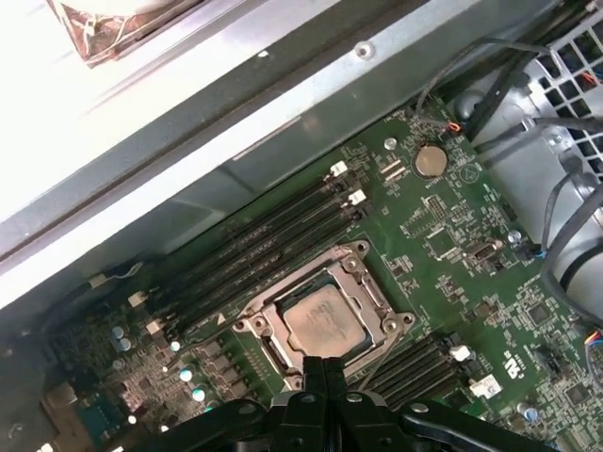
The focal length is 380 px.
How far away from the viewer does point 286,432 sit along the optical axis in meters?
0.091

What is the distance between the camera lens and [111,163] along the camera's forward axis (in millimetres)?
93

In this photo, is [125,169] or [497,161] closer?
[125,169]

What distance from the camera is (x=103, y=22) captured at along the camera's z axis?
25.9 centimetres

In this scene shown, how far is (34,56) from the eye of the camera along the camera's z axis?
0.267 m

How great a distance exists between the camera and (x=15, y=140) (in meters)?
0.269

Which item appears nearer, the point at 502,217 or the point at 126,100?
the point at 502,217

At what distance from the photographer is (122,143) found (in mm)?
93

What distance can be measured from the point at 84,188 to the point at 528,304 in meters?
0.259

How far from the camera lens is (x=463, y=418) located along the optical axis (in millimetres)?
102

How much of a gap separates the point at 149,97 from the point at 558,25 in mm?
269

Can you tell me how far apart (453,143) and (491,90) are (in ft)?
0.158

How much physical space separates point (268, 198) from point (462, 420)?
0.171 metres

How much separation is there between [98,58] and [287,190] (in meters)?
0.167

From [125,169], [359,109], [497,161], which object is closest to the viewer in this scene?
[125,169]

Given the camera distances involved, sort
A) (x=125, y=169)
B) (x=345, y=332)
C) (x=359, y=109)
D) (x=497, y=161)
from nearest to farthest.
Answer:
(x=125, y=169) → (x=359, y=109) → (x=345, y=332) → (x=497, y=161)

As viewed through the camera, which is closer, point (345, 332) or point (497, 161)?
point (345, 332)

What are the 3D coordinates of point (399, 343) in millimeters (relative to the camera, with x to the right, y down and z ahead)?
(65, 74, 243)

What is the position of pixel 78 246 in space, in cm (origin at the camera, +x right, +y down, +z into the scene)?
(-5.6, 0.4, 9.5)

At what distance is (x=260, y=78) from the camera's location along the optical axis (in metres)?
0.093

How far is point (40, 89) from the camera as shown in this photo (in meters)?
0.268

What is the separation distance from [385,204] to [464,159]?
60 mm

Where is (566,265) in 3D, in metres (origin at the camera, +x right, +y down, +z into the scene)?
(0.182, 0.024, 0.251)
